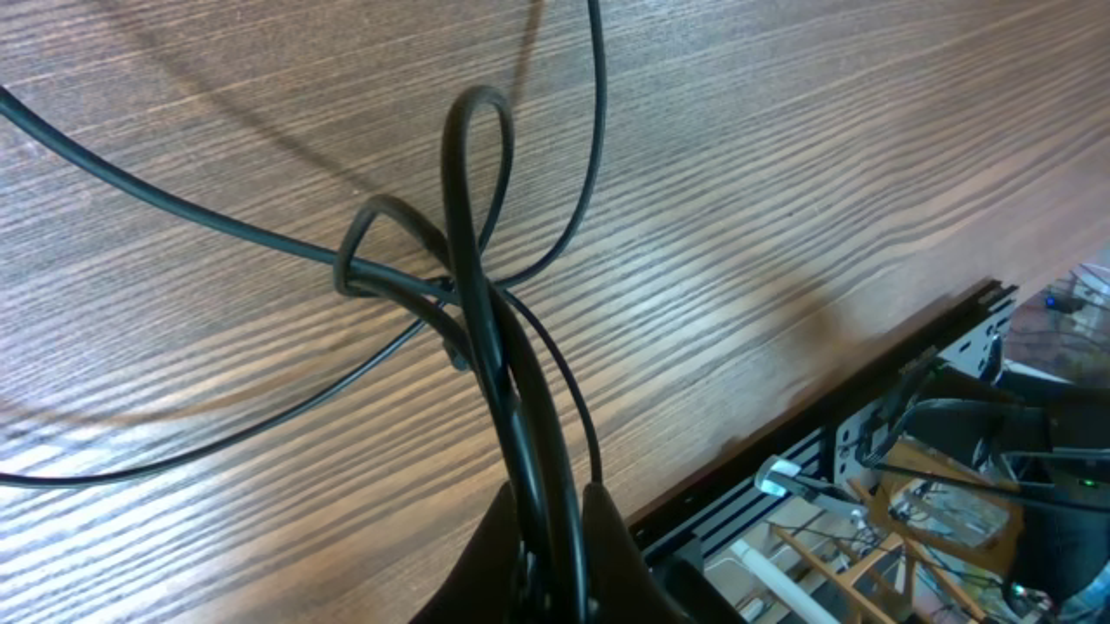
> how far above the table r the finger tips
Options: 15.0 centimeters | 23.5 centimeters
15.0 centimeters
